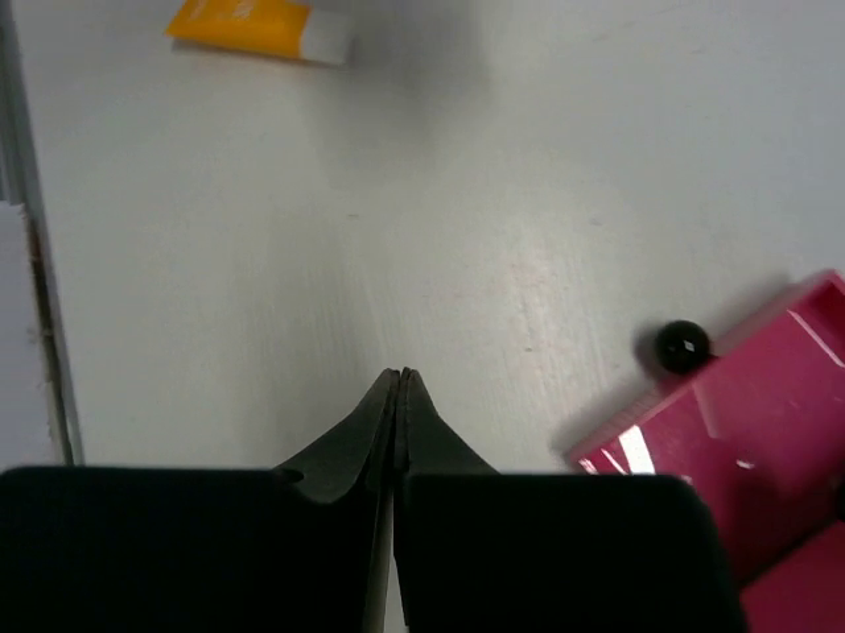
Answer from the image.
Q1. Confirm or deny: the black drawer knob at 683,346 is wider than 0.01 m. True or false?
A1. true

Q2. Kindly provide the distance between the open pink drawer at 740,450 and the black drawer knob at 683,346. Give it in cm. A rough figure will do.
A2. ~8 cm

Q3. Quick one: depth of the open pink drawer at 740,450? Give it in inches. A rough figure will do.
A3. ~12 in

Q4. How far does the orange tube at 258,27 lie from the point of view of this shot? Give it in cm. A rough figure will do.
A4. ~32 cm

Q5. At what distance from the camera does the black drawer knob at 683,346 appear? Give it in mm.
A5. ~280 mm

